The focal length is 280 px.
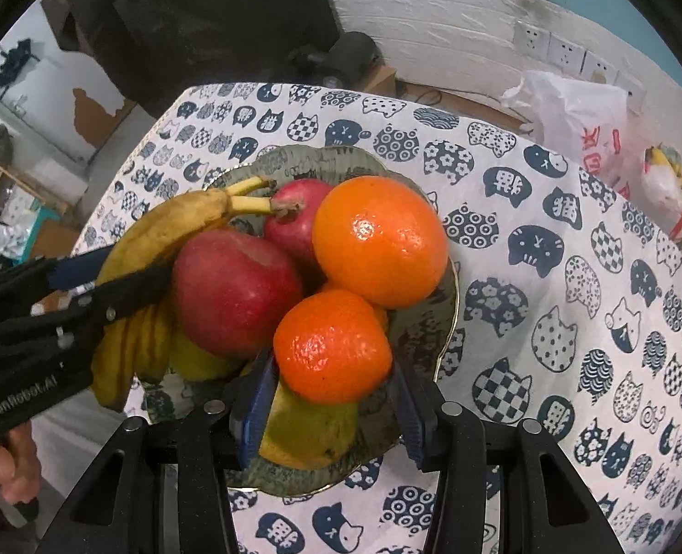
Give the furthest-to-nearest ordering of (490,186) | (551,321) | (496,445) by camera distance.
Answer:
(490,186) → (551,321) → (496,445)

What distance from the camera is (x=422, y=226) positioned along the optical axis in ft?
0.367

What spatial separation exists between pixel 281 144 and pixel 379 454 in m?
0.287

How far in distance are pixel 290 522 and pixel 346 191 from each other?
0.703 ft

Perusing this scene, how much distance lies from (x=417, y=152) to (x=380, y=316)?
151 mm

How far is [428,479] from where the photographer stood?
126 mm

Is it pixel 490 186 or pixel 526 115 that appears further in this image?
pixel 526 115

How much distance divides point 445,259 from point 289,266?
7.7 cm

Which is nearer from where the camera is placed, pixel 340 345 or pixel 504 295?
pixel 340 345

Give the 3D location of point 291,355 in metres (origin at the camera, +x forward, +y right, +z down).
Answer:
(0.098, -0.018, 0.028)

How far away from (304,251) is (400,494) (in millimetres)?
157

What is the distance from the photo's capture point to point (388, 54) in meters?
0.639

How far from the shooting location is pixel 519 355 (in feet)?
0.449

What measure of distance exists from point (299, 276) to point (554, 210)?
0.180 metres

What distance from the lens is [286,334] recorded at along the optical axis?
10.2 centimetres

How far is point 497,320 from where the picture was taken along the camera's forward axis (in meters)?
0.148

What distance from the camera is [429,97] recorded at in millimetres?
701

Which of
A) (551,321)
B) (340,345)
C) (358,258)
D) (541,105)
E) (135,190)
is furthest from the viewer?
(541,105)

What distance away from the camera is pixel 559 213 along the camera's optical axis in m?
0.153

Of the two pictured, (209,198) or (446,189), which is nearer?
(209,198)

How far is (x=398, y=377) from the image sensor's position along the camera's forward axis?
3.69 inches

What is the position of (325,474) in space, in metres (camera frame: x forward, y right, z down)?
(0.112, -0.007, 0.095)

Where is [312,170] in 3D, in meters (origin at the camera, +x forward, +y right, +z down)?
(0.226, -0.024, -0.089)
